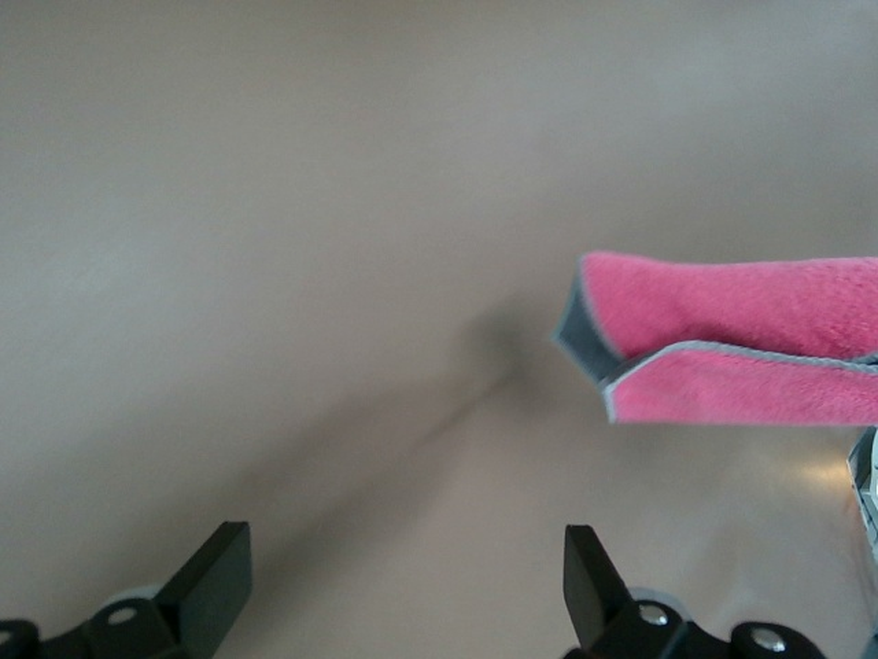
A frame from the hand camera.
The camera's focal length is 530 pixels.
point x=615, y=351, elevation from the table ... 6.3 inches
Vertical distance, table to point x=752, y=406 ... 8.6 inches
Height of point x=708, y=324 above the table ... 8.1 inches
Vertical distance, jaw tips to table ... 8.9 inches
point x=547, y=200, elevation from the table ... 0.0 inches
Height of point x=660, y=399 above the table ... 6.9 inches
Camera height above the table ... 14.7 inches
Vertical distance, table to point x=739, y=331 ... 8.6 inches
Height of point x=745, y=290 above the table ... 8.7 inches
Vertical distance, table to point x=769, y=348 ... 9.1 inches
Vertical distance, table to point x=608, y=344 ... 6.2 inches
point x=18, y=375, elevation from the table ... 0.0 inches
